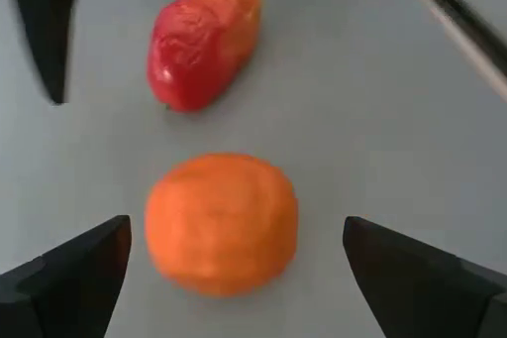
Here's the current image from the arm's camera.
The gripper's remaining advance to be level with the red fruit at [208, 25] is 0.10 metres.
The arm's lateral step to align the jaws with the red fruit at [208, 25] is 0.01 metres to the left.
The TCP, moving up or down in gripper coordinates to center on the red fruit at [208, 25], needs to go 0.07 metres up.
